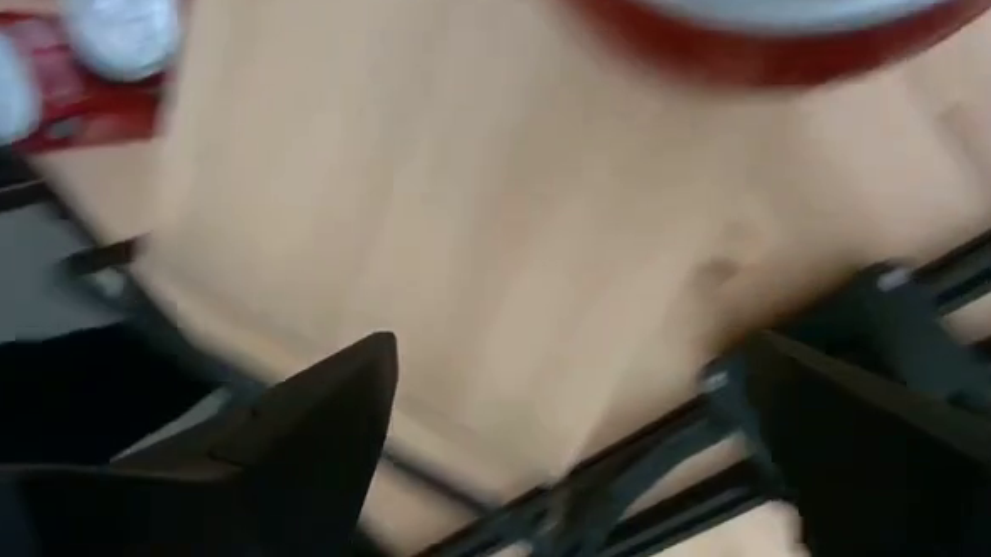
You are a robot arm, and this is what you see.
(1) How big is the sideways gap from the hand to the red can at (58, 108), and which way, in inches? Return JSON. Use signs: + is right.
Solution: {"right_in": -8.9}
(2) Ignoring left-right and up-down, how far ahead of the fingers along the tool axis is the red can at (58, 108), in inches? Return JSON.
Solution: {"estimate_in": 6.3}
